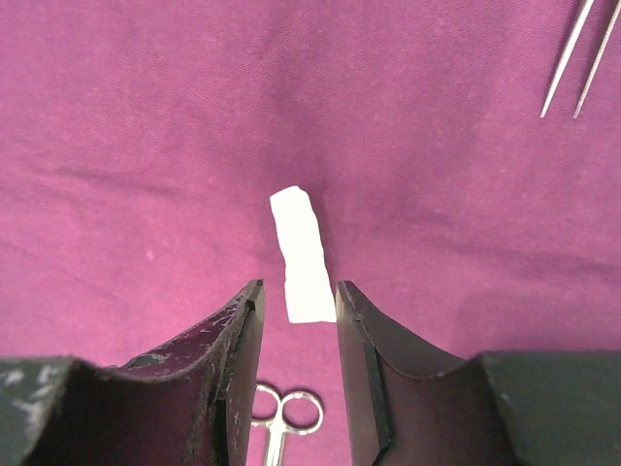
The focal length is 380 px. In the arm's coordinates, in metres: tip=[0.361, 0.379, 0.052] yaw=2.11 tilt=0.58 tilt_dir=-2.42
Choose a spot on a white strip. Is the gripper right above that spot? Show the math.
White strip: at (309, 296)
Where the gripper would land: (308, 263)
Error right in the picture ≈ 0.000 m
Error up in the picture ≈ -0.018 m
Picture right, in the arm's axes = (cos(yaw), sin(yaw)) = (cos(2.11), sin(2.11)) = (-0.513, 0.858)
Picture up, in the arm's axes = (-sin(yaw), cos(yaw)) = (-0.858, -0.513)
Move = error right × picture right + error up × picture up = 0.000 × (-0.513, 0.858) + (-0.018) × (-0.858, -0.513) = (0.015, 0.009) m
Target = tip + move = (0.361, 0.379) + (0.015, 0.009) = (0.376, 0.388) m
Length of the move = √(0.015² + 0.009²) = 0.017 m
Lined up (within 0.02 m)? 0.017 < 0.02, so yes
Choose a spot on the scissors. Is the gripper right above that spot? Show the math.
Scissors: at (277, 424)
Where the gripper would land: (308, 263)
Error right in the picture ≈ -0.019 m
Error up in the picture ≈ -0.103 m
Picture right, in the arm's axes = (cos(yaw), sin(yaw)) = (cos(2.11), sin(2.11)) = (-0.513, 0.858)
Picture up, in the arm's axes = (-sin(yaw), cos(yaw)) = (-0.858, -0.513)
Move = error right × picture right + error up × picture up = -0.019 × (-0.513, 0.858) + (-0.103) × (-0.858, -0.513) = (0.098, 0.037) m
Target = tip + move = (0.361, 0.379) + (0.098, 0.037) = (0.459, 0.416) m
Length of the move = √(0.098² + 0.037²) = 0.105 m
Lined up (within 0.02 m)? 0.105 ≥ 0.02, so no
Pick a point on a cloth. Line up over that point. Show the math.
Cloth: at (158, 116)
Where the gripper would land: (308, 263)
Error right in the picture ≈ -0.065 m
Error up in the picture ≈ 0.063 m
Picture right, in the arm's axes = (cos(yaw), sin(yaw)) = (cos(2.11), sin(2.11)) = (-0.513, 0.858)
Picture up, in the arm's axes = (-sin(yaw), cos(yaw)) = (-0.858, -0.513)
Move = error right × picture right + error up × picture up = -0.065 × (-0.513, 0.858) + 0.063 × (-0.858, -0.513) = (-0.021, -0.088) m
Target = tip + move = (0.361, 0.379) + (-0.021, -0.088) = (0.340, 0.291) m
Length of the move = √((-0.021)² + (-0.088)²) = 0.090 m
Lined up already (within 0.02 m)? 0.090 ≥ 0.02, so no
